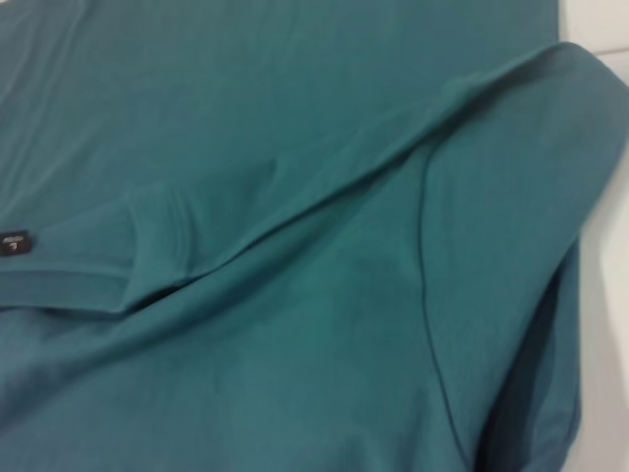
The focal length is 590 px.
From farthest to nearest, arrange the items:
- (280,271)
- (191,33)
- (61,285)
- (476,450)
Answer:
1. (191,33)
2. (61,285)
3. (280,271)
4. (476,450)

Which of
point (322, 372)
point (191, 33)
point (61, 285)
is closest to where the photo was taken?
point (322, 372)

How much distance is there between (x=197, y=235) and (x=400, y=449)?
156mm

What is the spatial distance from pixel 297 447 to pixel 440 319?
77mm

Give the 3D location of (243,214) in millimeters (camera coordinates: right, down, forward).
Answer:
(-40, -13, 313)

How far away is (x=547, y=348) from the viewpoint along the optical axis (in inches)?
8.83

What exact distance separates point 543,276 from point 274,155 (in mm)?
157

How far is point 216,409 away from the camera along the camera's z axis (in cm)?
26.1

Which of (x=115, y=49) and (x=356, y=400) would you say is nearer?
(x=356, y=400)

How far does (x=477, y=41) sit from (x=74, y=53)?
30.9 cm

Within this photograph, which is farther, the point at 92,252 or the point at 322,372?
the point at 92,252

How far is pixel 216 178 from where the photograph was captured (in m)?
0.334

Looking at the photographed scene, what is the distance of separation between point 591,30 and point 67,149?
1.051ft

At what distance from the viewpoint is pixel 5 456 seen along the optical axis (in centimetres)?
29.1

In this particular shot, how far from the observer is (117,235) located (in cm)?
33.9

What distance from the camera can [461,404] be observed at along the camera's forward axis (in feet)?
0.731

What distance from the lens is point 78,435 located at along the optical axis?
11.04 inches

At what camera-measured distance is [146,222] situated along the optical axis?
1.102ft

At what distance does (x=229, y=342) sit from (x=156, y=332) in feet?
0.134

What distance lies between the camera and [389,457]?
22.5cm

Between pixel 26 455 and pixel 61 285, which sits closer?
pixel 26 455

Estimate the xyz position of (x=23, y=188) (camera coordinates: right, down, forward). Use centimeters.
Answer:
(-19.5, -3.3, 39.4)

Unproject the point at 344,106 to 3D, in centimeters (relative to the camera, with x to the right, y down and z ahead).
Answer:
(1.3, -7.2, 32.5)
